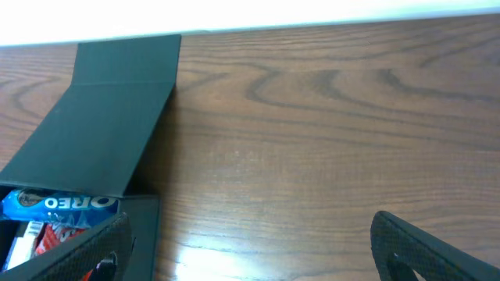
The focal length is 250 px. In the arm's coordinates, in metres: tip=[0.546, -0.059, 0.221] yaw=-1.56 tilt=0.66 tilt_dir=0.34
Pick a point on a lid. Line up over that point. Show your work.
Lid: at (79, 154)
Spot straight below the gripper: (293, 201)
Offset right in the image ≈ -0.270 m
Offset up in the image ≈ 0.057 m
Image right, in the arm's axes = (cos(yaw), sin(yaw)) = (cos(-1.56), sin(-1.56)) = (0.011, -1.000)
Image up, in the arm's axes = (-sin(yaw), cos(yaw)) = (1.000, 0.011)
Move = offset right · image right + offset up · image up = -0.270 · (0.011, -1.000) + 0.057 · (1.000, 0.011) = (0.054, 0.271) m
Target = tip + move = (0.546, -0.059) + (0.054, 0.271) = (0.600, 0.212) m
Distance to move = √(0.054² + 0.271²) = 0.276 m
Lined up to begin with (within 0.02 m)? 0.276 ≥ 0.02, so no
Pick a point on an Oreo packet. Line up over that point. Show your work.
Oreo packet: at (79, 211)
Spot straight below the gripper: (293, 201)
Offset right in the image ≈ -0.254 m
Offset up in the image ≈ -0.013 m
Image right, in the arm's axes = (cos(yaw), sin(yaw)) = (cos(-1.56), sin(-1.56)) = (0.011, -1.000)
Image up, in the arm's axes = (-sin(yaw), cos(yaw)) = (1.000, 0.011)
Move = offset right · image right + offset up · image up = -0.254 · (0.011, -1.000) + (-0.013) · (1.000, 0.011) = (-0.016, 0.254) m
Target = tip + move = (0.546, -0.059) + (-0.016, 0.254) = (0.530, 0.195) m
Distance to move = √((-0.016)² + 0.254²) = 0.255 m
Lined up to begin with (within 0.02 m)? 0.255 ≥ 0.02, so no
